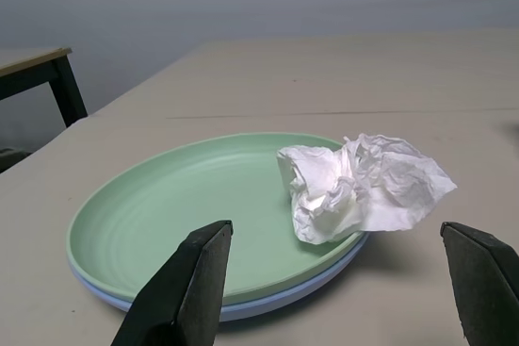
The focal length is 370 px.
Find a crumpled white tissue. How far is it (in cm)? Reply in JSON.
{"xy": [363, 183], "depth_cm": 16.9}
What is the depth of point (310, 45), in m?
0.834
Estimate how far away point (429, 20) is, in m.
1.189
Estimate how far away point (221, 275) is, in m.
0.110
